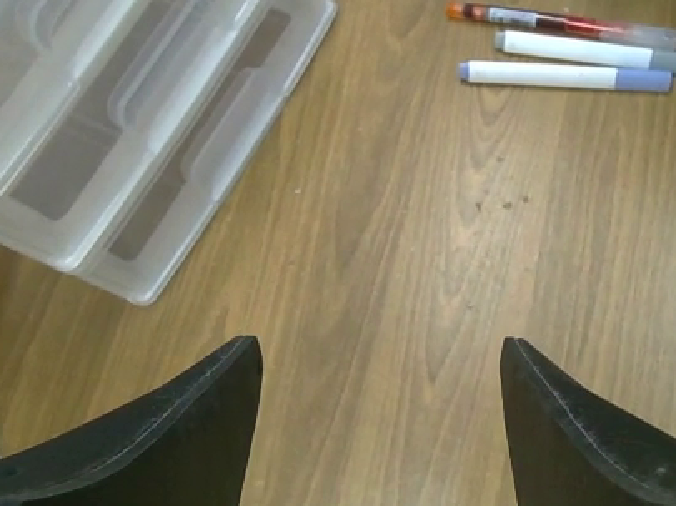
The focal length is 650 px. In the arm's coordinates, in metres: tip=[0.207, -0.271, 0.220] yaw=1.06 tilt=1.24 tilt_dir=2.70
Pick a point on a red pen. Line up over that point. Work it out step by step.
Red pen: pixel (630, 34)
Spot straight below the gripper: (474, 443)
Error right in the image ~ 0.103 m
Error up in the image ~ 0.229 m
Image right, in the arm's axes = (cos(yaw), sin(yaw)) = (cos(1.06), sin(1.06)) = (0.489, 0.872)
Image up, in the arm's axes = (-sin(yaw), cos(yaw)) = (-0.872, 0.489)
Move = error right * image right + error up * image up = 0.103 * (0.489, 0.872) + 0.229 * (-0.872, 0.489) = (-0.149, 0.202) m
Target = tip + move = (0.207, -0.271) + (-0.149, 0.202) = (0.058, -0.069) m
Length of the move = sqrt((-0.149)**2 + 0.202**2) = 0.251 m
Already lined up (within 0.02 m)? 0.251 >= 0.02, so no
